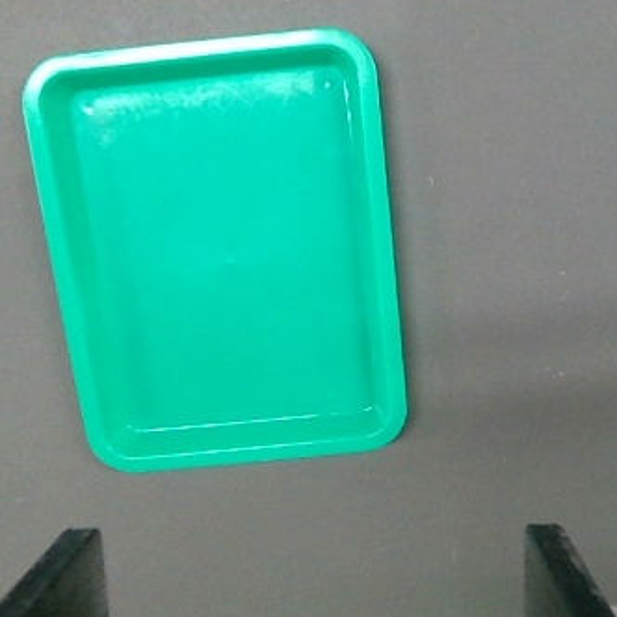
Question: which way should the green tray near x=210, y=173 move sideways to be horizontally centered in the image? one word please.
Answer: right

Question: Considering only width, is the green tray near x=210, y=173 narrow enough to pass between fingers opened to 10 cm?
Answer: nope

